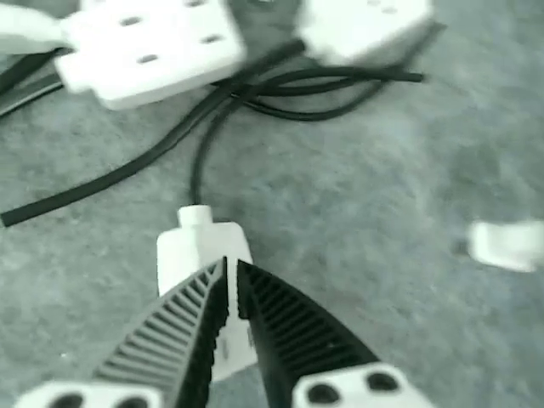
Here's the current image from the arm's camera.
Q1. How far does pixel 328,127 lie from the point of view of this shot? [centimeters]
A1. Approx. 16.6 cm.

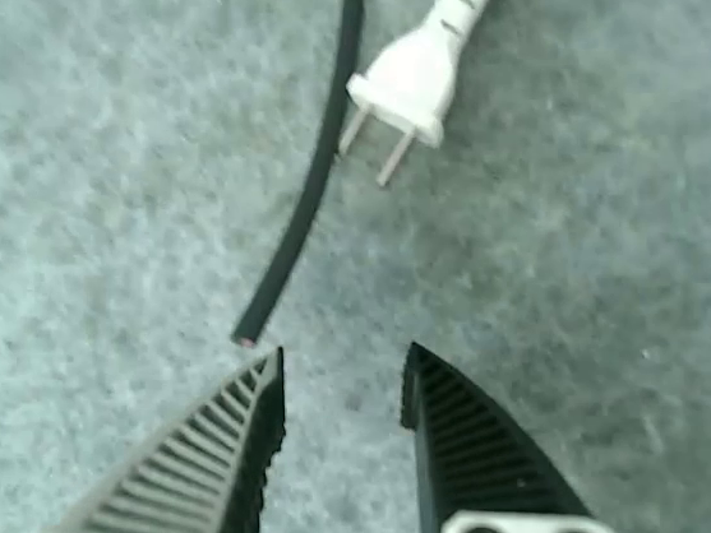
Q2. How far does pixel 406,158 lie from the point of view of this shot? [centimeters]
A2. Approx. 14.5 cm.

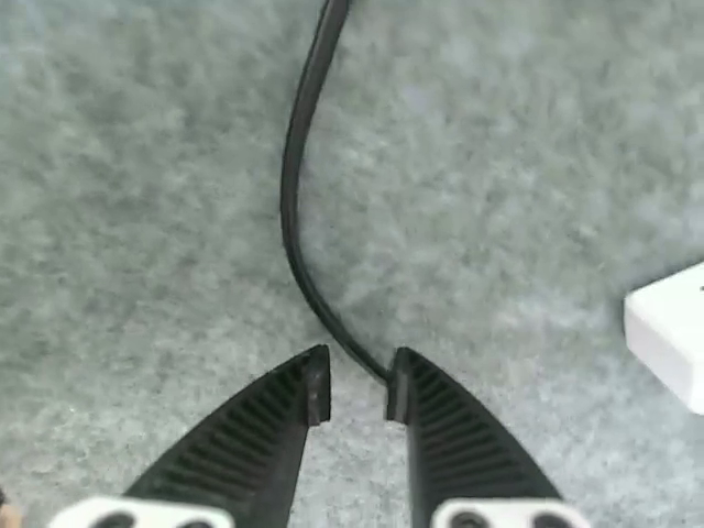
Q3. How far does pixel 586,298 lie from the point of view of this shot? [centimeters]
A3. Approx. 13.7 cm.

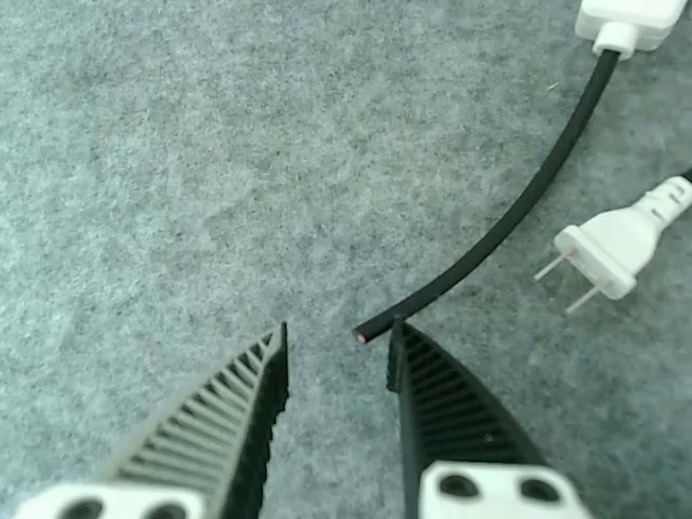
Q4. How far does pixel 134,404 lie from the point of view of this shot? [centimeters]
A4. Approx. 16.4 cm.

